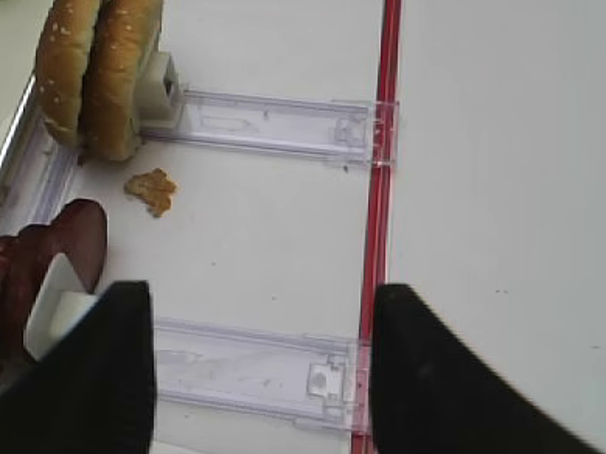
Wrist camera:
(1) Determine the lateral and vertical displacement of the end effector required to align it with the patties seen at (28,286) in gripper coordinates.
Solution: left 9.1 cm, down 9.2 cm
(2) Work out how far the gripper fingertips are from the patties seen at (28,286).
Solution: 20.3 cm
